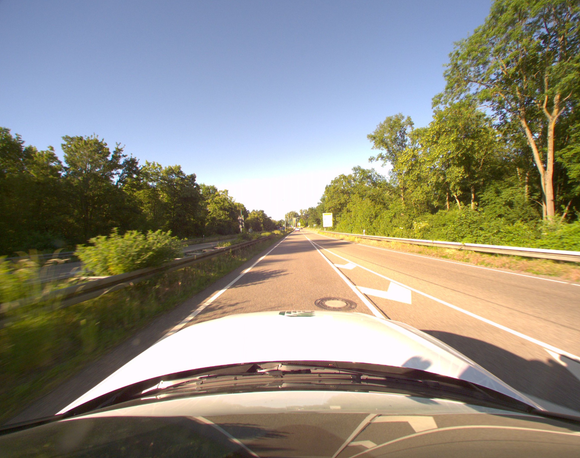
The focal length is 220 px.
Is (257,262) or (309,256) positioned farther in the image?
(309,256)

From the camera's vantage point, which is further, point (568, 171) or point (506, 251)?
point (568, 171)

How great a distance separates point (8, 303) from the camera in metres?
2.67

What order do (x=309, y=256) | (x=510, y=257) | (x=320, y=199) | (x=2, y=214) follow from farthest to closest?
(x=320, y=199) → (x=2, y=214) → (x=309, y=256) → (x=510, y=257)

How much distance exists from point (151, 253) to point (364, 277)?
5.76 m

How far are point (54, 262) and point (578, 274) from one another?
25.9 meters

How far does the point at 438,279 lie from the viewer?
6.34 metres

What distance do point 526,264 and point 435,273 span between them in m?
3.34

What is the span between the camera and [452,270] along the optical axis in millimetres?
7756

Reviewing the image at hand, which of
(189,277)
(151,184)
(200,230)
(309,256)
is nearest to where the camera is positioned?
(189,277)

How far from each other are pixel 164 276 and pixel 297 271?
4194 millimetres

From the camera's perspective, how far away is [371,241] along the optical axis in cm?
1914

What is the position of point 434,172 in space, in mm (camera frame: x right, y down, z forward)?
(20693, -7934, 30796)

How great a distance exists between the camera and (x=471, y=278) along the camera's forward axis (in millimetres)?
6533

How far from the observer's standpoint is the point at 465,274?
701 cm

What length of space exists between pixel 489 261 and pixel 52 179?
36055 mm

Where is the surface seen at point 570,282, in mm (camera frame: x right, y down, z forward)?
(7935, 1487, 6008)

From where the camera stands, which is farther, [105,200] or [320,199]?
[320,199]

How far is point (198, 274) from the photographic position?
21.8ft

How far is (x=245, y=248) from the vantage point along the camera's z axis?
14.9 meters

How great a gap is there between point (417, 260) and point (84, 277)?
11.5 metres

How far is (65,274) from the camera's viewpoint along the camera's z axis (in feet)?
34.6

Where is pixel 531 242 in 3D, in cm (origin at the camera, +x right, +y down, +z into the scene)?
(1194, 66, 1054)
